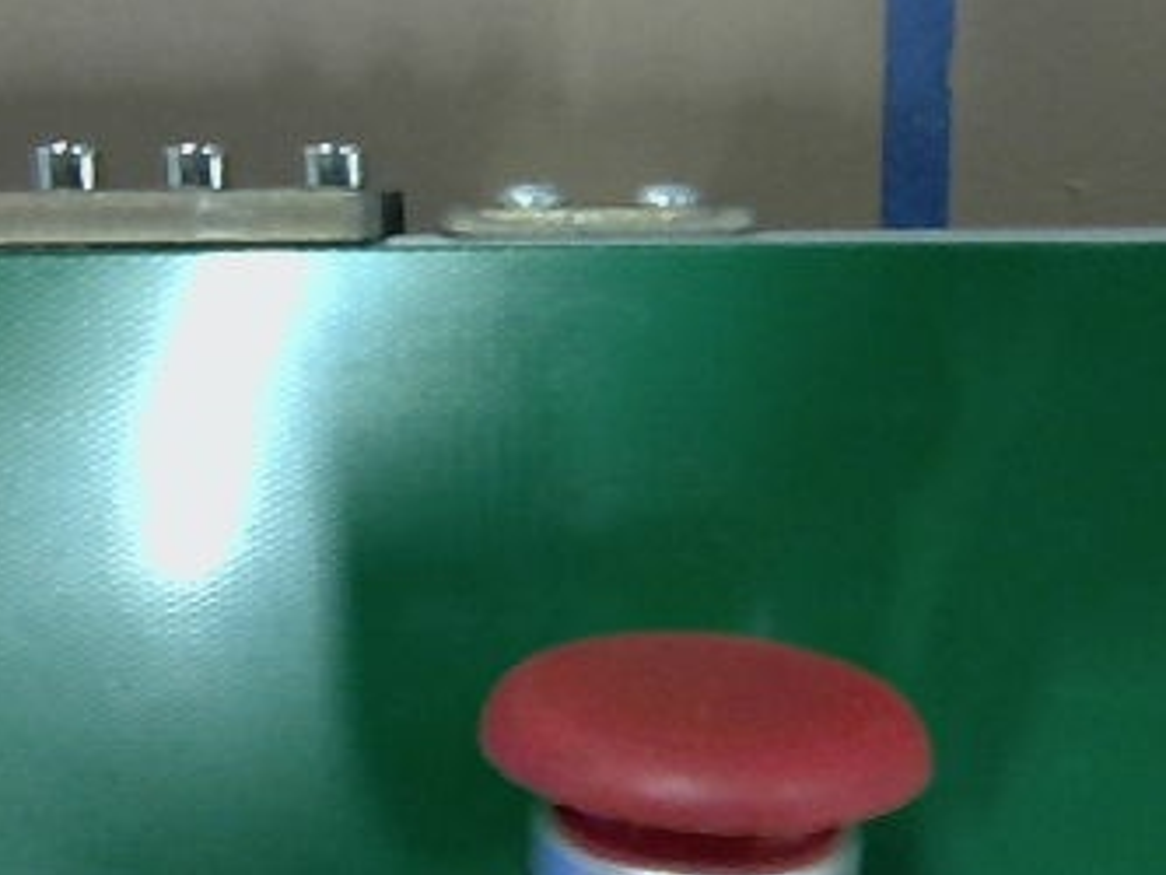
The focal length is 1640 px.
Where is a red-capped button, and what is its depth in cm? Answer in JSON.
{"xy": [723, 736], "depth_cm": 14.4}
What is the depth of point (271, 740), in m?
0.18
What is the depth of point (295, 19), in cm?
23.3
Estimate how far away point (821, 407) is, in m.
0.17
